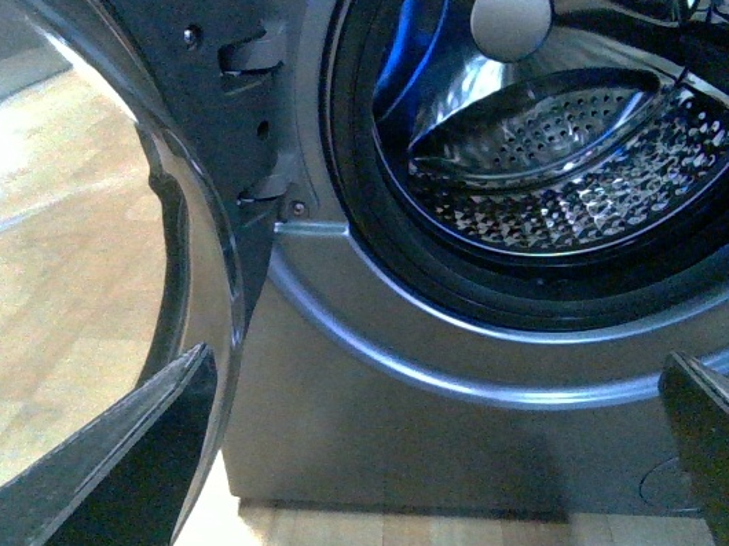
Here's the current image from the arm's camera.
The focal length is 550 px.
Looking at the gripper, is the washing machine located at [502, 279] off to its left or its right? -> right
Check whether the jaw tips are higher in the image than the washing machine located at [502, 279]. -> no
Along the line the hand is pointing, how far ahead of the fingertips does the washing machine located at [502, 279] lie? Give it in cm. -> 35.3
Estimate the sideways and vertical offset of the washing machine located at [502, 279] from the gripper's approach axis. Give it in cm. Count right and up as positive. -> 10.2, -20.0
